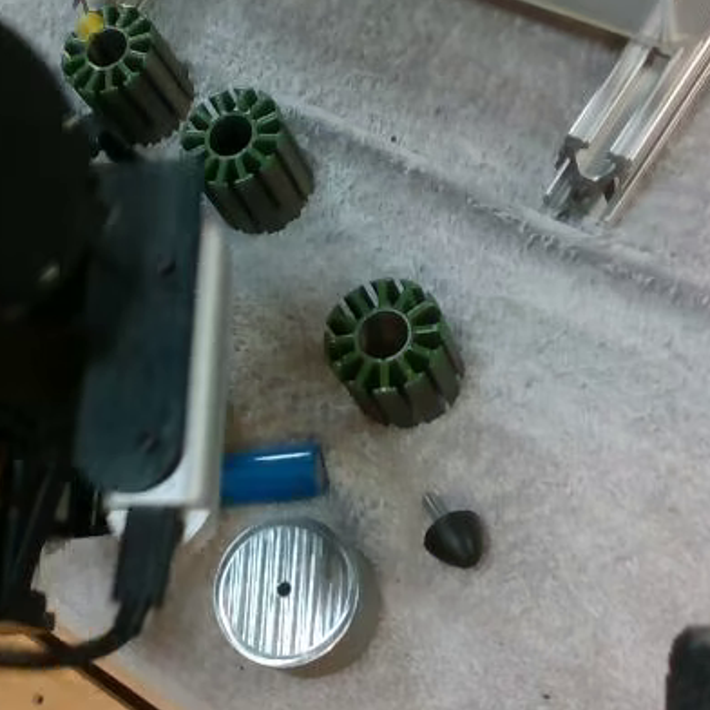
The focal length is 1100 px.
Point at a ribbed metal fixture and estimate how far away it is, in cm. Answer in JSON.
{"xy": [288, 589], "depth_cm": 34.4}
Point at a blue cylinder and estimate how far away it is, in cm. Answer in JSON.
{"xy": [288, 471], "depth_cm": 37.0}
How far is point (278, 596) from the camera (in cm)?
34.5
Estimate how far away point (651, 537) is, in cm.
34.0
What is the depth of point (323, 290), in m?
0.403
